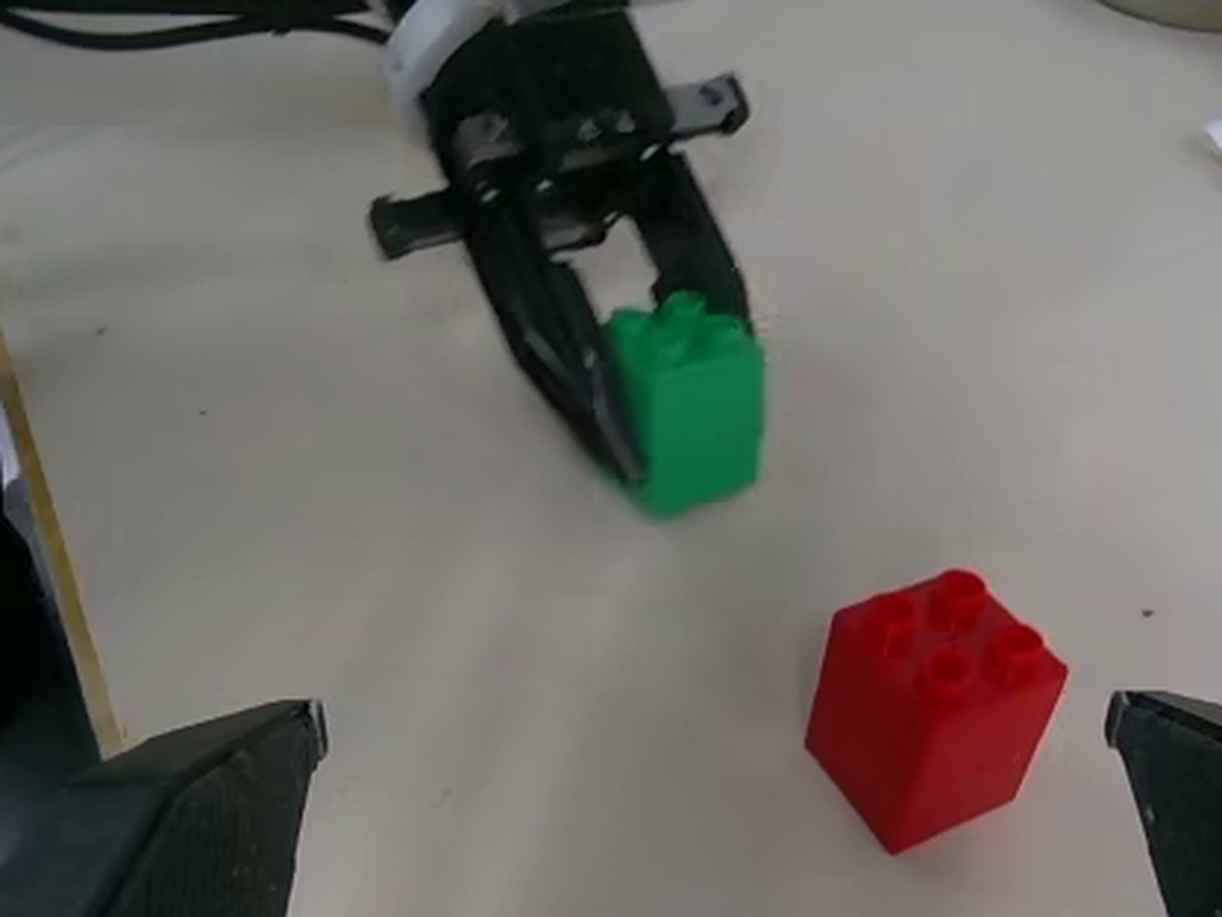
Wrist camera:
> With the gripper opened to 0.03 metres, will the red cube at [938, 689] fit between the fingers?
No
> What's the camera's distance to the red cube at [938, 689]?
Roughly 194 millimetres
